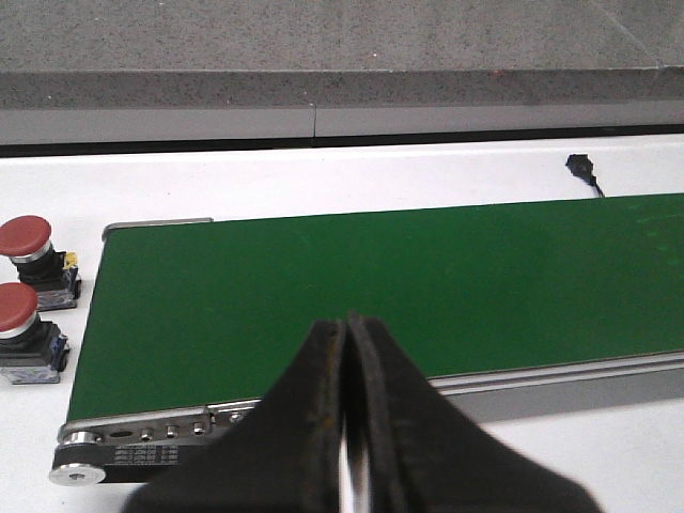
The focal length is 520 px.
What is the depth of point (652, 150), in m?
0.624
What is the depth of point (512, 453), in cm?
6.7
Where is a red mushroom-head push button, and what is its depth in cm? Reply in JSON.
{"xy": [17, 296], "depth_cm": 33.5}
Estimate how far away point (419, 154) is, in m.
0.593
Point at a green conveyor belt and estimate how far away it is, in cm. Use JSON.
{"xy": [203, 310], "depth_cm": 34.5}
